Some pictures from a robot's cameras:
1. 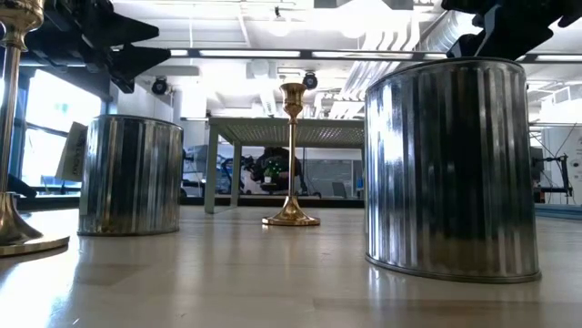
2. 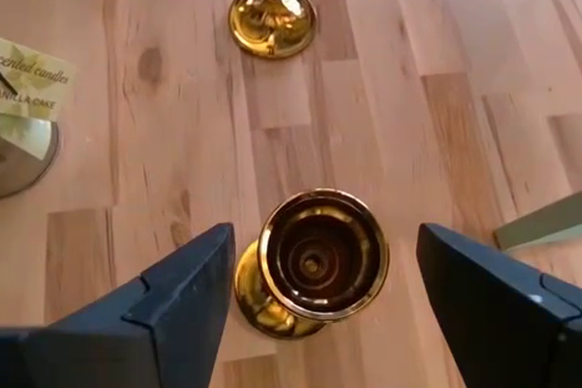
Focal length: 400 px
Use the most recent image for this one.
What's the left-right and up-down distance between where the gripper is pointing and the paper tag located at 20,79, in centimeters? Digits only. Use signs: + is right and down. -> (-15.1, -2.6)
